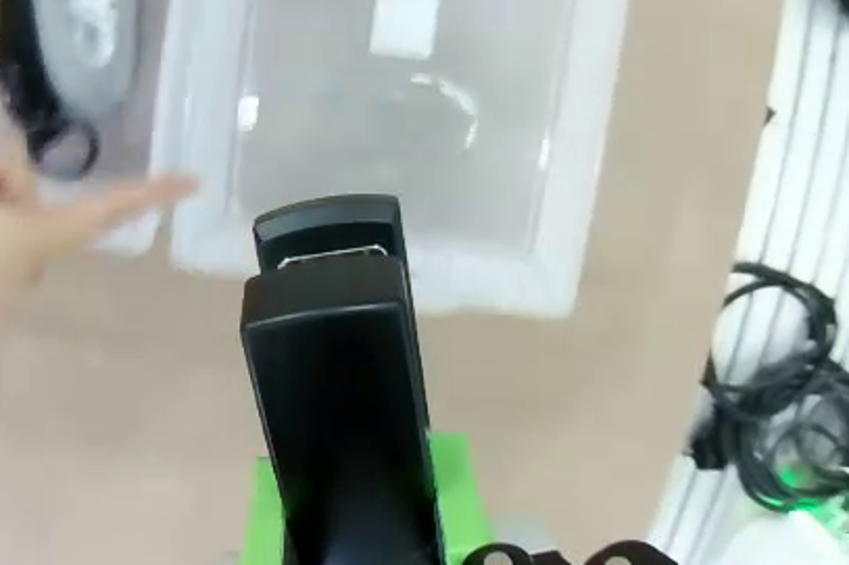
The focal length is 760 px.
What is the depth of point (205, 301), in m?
0.475
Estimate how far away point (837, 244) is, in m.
0.568
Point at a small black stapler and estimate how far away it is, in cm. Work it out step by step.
Pixel: (341, 455)
Endpoints: (272, 464), (429, 442)
Span in the image = √((429 − 272)² + (464 − 442)²) = 159 px
True span ≈ 2.6 cm
Distance = focal length × true span ÷ span in the image = 760 × 2.6 ÷ 159 = 12.4 cm
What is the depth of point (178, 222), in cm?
38.7
